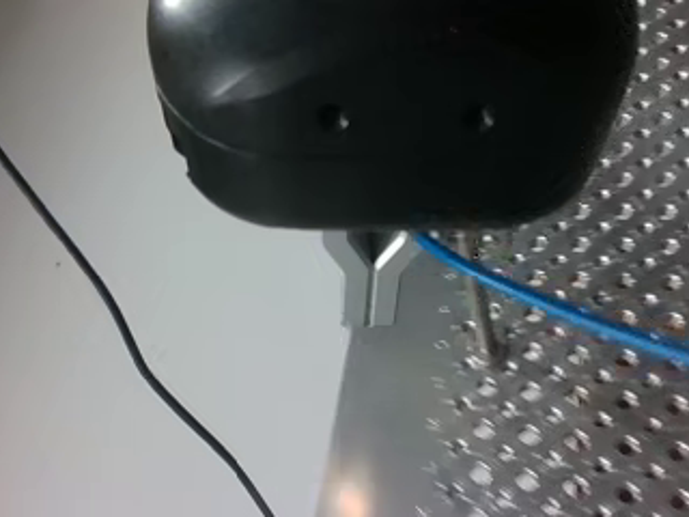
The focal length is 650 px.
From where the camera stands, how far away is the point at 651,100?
37.1 cm

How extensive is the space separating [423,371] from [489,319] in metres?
0.049

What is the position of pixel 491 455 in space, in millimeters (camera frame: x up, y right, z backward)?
(-89, 67, -297)

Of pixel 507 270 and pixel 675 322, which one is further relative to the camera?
pixel 507 270

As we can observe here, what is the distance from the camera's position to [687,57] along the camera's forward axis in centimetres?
37.9

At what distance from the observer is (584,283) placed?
1.083ft

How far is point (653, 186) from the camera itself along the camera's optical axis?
0.344 m

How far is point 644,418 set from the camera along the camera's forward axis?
28.9 centimetres

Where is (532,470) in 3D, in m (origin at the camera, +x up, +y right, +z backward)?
(-0.094, 0.083, -0.290)

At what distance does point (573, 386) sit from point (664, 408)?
37 mm

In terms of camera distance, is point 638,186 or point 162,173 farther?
point 162,173

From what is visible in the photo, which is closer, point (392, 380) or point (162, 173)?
point (392, 380)

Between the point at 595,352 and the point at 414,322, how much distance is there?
0.087 meters

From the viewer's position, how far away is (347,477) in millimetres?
309

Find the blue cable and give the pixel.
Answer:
(593, 324)

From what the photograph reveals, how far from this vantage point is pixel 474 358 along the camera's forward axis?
0.322 meters

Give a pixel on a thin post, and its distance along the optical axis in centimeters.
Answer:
(485,309), 29.1 centimeters

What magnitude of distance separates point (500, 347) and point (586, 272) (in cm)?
5.8

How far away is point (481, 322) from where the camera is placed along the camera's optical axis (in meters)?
0.296
